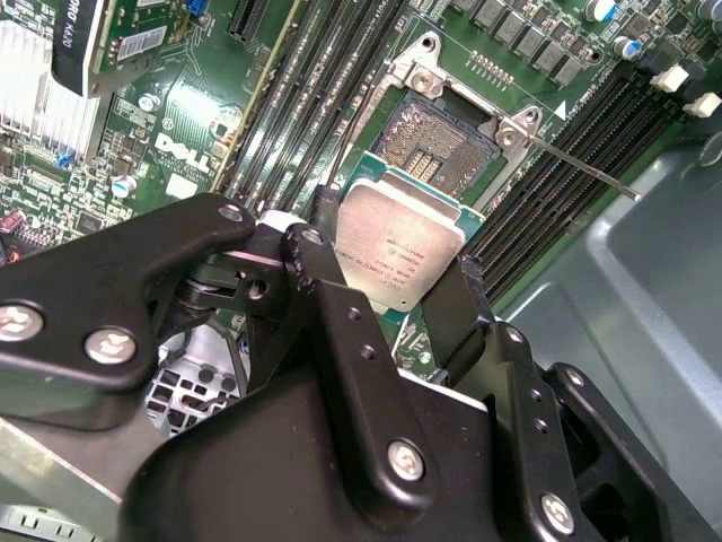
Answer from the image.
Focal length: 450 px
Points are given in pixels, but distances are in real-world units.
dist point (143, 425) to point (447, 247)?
4.2 inches.
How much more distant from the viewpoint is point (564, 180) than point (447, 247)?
2.4 inches.
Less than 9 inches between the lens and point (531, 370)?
Yes.
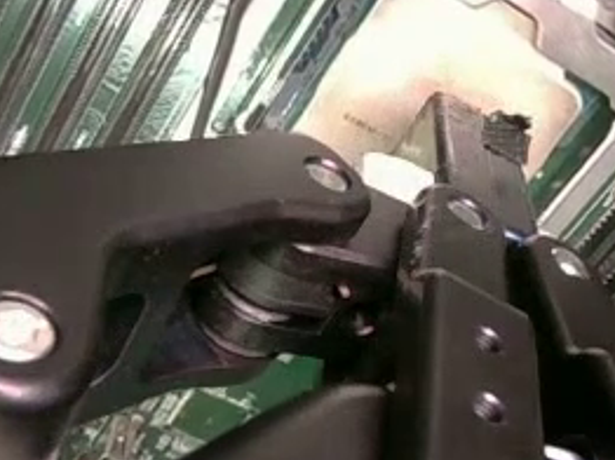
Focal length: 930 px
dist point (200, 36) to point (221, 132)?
0.7 inches.
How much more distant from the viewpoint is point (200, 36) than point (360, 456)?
3.4 inches.
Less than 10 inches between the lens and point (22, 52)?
Yes.
